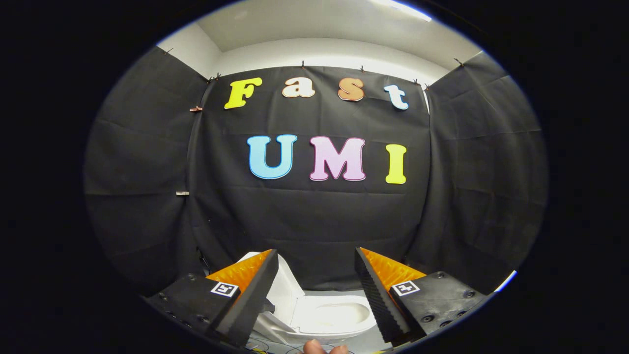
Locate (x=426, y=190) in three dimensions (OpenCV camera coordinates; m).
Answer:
(0.808, 0.056, 1.007)

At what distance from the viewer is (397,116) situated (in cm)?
98.7

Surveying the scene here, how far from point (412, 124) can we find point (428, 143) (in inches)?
8.12

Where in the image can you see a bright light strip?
(403, 8)

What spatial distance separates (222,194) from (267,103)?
791 mm

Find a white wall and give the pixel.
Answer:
(323, 51)

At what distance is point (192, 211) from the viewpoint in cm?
91.4

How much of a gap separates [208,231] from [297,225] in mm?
716

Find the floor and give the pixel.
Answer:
(365, 340)

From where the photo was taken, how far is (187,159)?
0.903 metres

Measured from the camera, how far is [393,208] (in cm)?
99.7

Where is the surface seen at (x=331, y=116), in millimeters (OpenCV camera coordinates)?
(89, -504, 977)

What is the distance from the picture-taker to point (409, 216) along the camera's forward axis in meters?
1.010

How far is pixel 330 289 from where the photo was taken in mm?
1009

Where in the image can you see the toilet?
[323,318]

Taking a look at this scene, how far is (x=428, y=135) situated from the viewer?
3.232 feet

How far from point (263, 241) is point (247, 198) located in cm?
34.7

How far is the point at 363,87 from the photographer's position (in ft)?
3.205
